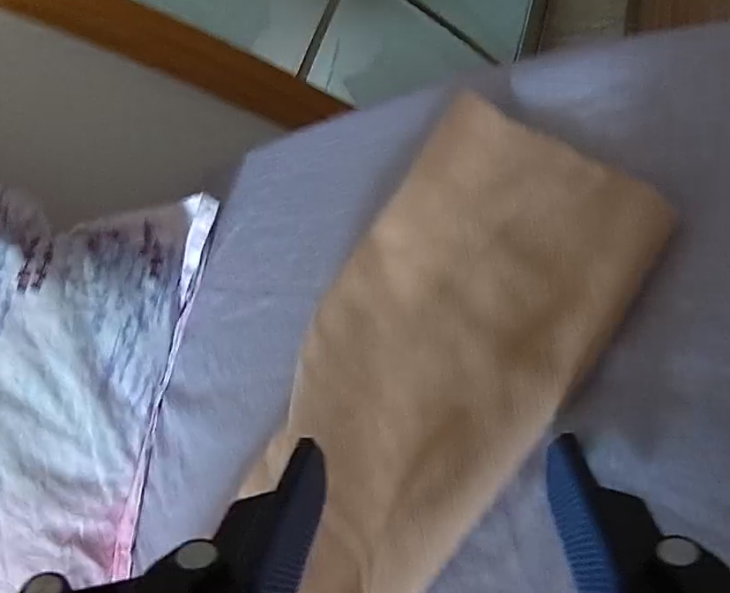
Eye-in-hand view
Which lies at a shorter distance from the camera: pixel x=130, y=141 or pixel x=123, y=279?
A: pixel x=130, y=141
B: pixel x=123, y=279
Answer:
B
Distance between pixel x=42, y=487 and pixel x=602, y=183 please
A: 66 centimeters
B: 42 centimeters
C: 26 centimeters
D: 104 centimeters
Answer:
B
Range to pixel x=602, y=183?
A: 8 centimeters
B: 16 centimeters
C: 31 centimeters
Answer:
B
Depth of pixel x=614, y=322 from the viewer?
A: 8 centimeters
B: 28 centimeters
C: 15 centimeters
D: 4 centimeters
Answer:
C
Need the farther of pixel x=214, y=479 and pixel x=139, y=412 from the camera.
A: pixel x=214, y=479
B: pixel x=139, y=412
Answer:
B
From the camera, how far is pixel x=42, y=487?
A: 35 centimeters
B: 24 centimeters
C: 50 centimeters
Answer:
A
